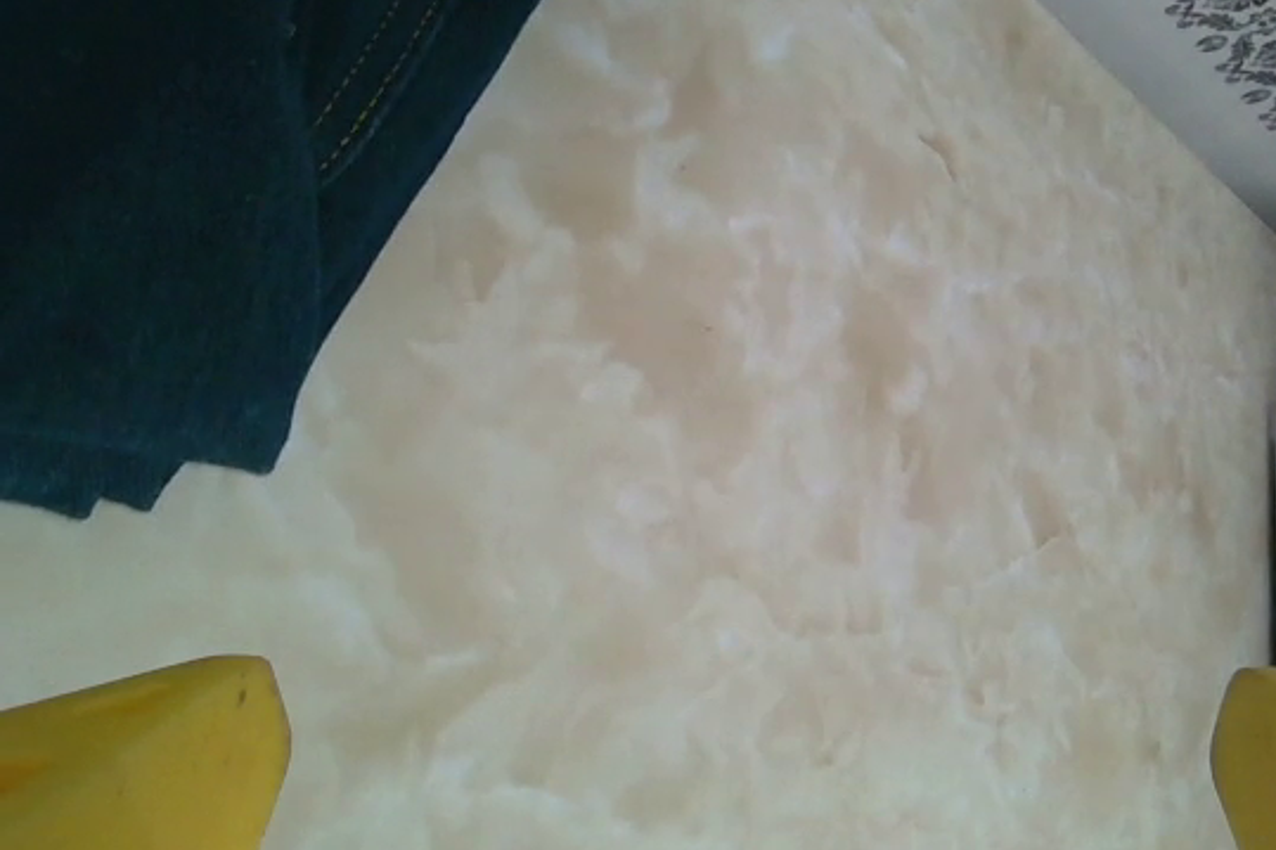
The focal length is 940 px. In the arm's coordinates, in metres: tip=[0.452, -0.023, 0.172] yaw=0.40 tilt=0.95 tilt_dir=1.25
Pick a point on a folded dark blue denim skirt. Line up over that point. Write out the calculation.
Folded dark blue denim skirt: at (166, 150)
Spot straight below the gripper: (273, 625)
Gap right in the image ≈ -0.046 m
Gap up in the image ≈ 0.069 m
Image right, in the arm's axes = (cos(yaw), sin(yaw)) = (cos(0.40), sin(0.40)) = (0.921, 0.389)
Image up, in the arm's axes = (-sin(yaw), cos(yaw)) = (-0.389, 0.921)
Move = gap right · image right + gap up · image up = -0.046 · (0.921, 0.389) + 0.069 · (-0.389, 0.921) = (-0.069, 0.046) m
Goal = tip + move = (0.452, -0.023) + (-0.069, 0.046) = (0.383, 0.023) m
Length of the move = √((-0.069)² + 0.046²) = 0.083 m
Lined up already (within 0.02 m)? 0.083 ≥ 0.02, so no
